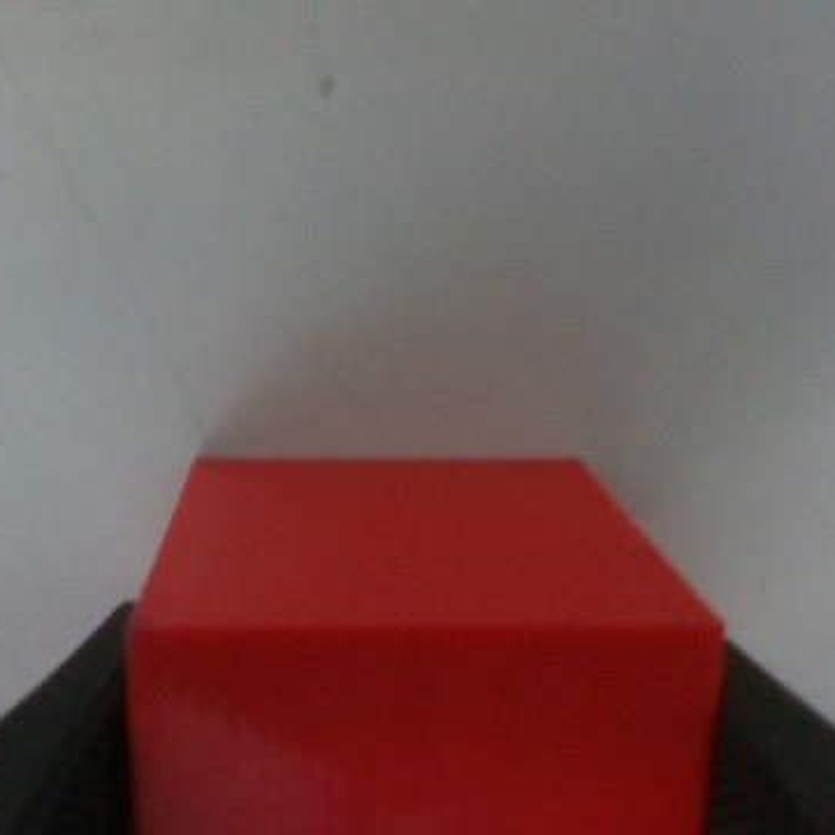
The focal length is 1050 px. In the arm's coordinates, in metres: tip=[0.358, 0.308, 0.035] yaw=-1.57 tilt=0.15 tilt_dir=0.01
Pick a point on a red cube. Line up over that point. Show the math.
Red cube: at (420, 615)
Where the gripper would land: (397, 695)
Error right in the image ≈ 0.000 m
Error up in the image ≈ 0.018 m
Image right, in the arm's axes = (cos(yaw), sin(yaw)) = (cos(-1.57), sin(-1.57)) = (0.001, -1.000)
Image up, in the arm's axes = (-sin(yaw), cos(yaw)) = (1.000, 0.001)
Move = error right × image right + error up × image up = 0.000 × (0.001, -1.000) + 0.018 × (1.000, 0.001) = (0.018, 0.000) m
Goal = tip + move = (0.358, 0.308) + (0.018, 0.000) = (0.376, 0.308) m
Length of the move = √(0.018² + 0.000²) = 0.018 m
Already lined up (within 0.02 m)? 0.018 < 0.02, so yes
